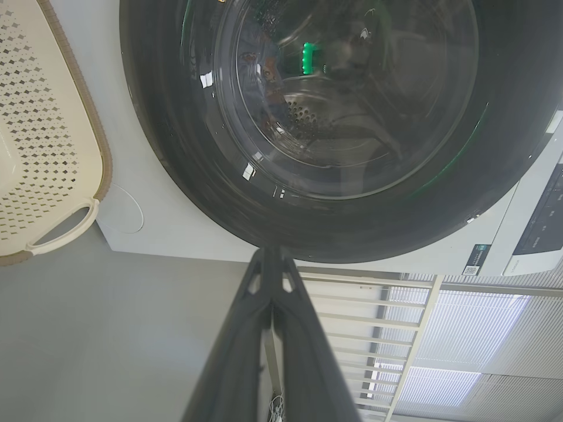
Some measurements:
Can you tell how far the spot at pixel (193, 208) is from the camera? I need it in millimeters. About 431 mm from the camera.
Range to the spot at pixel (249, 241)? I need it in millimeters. Depth: 405 mm.
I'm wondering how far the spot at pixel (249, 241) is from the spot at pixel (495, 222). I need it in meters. approx 0.330 m
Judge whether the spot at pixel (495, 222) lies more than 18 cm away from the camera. Yes
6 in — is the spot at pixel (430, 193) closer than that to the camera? No
